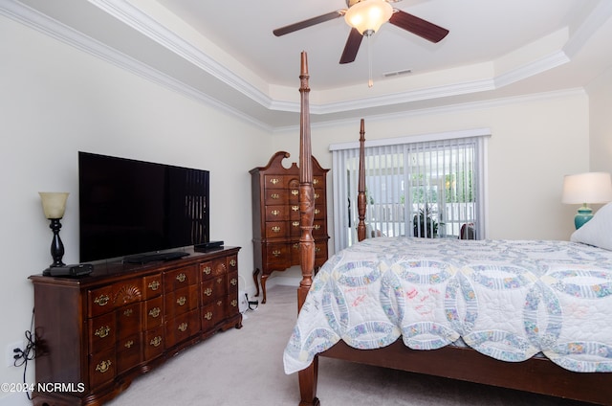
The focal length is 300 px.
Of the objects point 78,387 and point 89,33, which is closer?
point 78,387

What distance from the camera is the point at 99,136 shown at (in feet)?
7.59

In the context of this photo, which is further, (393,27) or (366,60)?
(366,60)

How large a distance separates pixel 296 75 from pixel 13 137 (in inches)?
107

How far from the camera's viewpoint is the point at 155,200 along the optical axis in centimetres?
246

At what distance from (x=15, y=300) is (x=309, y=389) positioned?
183cm

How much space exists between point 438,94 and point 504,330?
2984mm

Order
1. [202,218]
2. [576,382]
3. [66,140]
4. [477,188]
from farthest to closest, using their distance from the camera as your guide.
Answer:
[477,188]
[202,218]
[66,140]
[576,382]

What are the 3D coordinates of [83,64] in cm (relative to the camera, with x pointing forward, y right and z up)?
(223, -163, 102)

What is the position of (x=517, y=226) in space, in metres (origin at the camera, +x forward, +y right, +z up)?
(3.76, 2.63, -0.29)

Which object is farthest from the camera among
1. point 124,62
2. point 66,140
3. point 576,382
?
point 124,62

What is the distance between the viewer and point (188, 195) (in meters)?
2.82

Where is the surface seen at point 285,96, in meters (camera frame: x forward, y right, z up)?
(4.02, -0.27, 1.41)

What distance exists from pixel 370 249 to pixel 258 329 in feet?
5.11

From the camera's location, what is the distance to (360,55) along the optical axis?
3191 mm

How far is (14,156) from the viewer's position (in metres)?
1.83

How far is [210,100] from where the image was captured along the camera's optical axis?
3.46 m

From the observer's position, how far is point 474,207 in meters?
3.92

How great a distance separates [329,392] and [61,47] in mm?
2943

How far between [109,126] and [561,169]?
472 cm

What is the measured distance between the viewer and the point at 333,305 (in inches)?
68.4

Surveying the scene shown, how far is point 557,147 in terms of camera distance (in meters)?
3.58

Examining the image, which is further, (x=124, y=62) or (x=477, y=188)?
(x=477, y=188)
